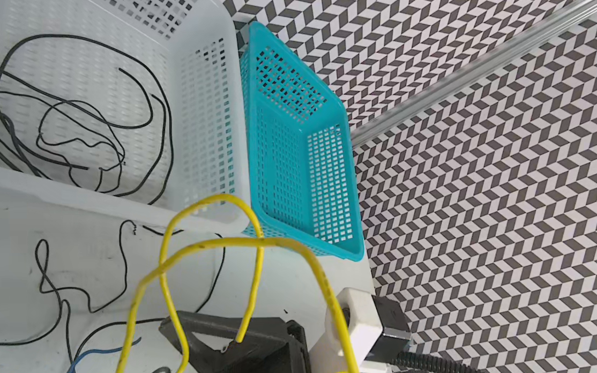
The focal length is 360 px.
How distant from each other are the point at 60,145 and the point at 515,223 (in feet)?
2.524

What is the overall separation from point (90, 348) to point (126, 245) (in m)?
0.113

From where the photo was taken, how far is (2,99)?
435 millimetres

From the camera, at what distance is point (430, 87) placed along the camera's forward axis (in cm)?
86.4

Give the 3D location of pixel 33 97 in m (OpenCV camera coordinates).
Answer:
(-0.282, -0.086, 0.457)

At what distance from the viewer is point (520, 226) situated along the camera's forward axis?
0.689 m

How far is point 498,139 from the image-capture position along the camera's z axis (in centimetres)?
75.7

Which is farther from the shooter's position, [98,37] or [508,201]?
[508,201]

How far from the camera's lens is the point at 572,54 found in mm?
691

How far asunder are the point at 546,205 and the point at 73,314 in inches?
30.89

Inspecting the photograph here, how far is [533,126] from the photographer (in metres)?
0.714

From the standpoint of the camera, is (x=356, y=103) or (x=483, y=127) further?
(x=356, y=103)

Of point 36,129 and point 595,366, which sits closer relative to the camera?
point 36,129

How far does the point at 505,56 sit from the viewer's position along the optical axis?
77.4cm

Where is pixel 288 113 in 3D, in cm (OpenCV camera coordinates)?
(-1.0, -14.2, 81.2)

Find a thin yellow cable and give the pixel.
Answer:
[234,243]

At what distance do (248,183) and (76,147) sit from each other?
0.198 m

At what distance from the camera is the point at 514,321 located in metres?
0.661
